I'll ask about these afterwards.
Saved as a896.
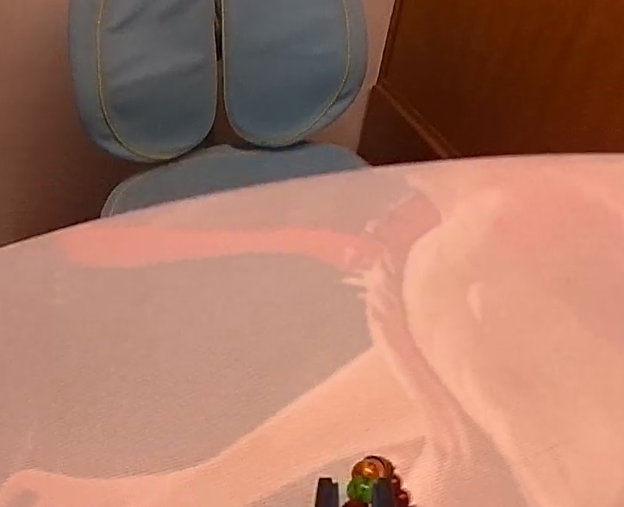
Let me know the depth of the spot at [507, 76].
~874mm
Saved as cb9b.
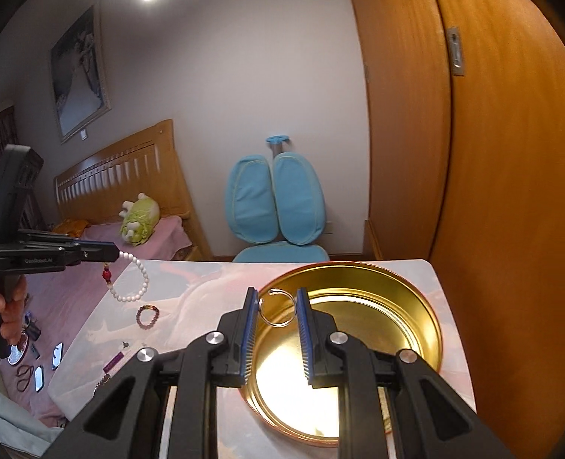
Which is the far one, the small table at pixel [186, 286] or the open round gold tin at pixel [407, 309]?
The small table
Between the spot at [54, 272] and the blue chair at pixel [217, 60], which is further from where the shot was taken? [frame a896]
The blue chair at pixel [217, 60]
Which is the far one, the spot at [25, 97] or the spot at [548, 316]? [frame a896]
The spot at [25, 97]
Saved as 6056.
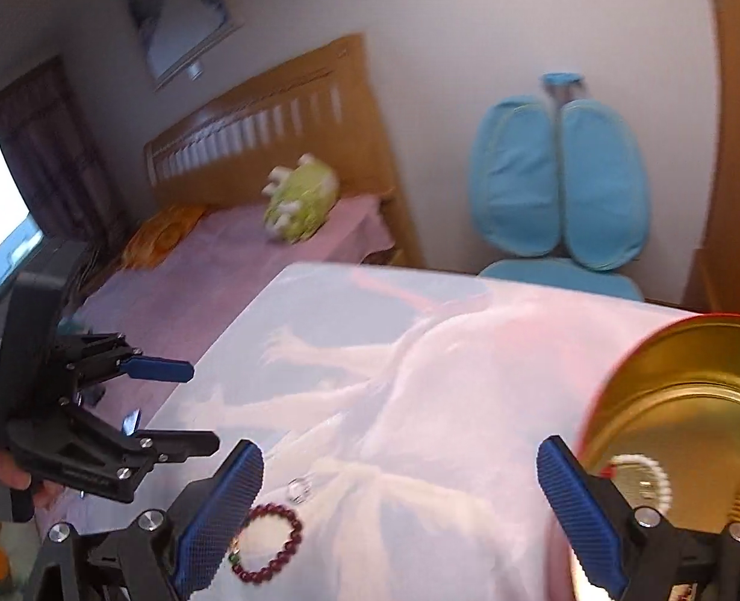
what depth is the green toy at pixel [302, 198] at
~1104mm
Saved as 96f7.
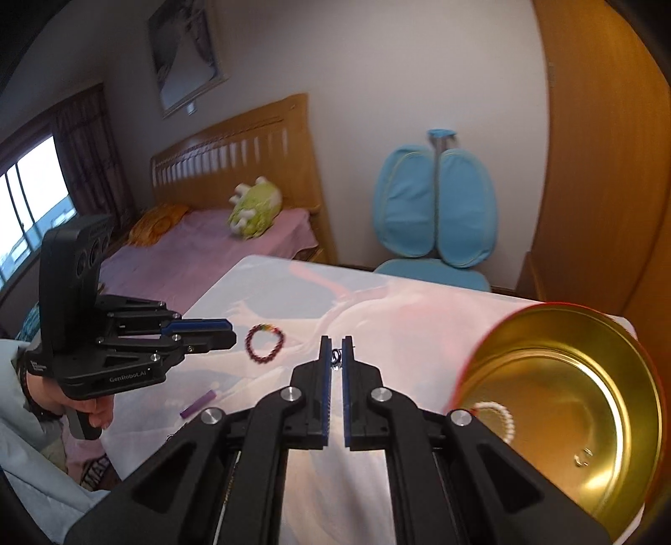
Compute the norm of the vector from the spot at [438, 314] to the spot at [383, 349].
~93mm
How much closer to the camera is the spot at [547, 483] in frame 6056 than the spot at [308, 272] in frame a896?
158mm
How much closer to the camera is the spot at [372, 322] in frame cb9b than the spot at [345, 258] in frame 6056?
786mm
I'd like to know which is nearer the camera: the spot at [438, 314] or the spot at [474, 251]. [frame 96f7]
The spot at [438, 314]
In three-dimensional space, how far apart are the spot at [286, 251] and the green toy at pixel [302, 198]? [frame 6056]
~177mm
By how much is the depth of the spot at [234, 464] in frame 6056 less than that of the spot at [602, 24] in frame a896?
558mm
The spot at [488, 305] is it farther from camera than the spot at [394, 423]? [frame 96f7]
Yes
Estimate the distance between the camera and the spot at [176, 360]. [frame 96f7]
~147mm
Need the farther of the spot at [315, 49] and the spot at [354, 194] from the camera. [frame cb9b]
The spot at [354, 194]
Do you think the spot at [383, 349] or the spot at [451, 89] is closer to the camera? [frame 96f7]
The spot at [383, 349]
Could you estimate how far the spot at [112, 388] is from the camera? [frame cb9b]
~44mm
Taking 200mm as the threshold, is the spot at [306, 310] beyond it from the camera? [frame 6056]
Yes
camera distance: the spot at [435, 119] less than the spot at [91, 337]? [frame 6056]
No
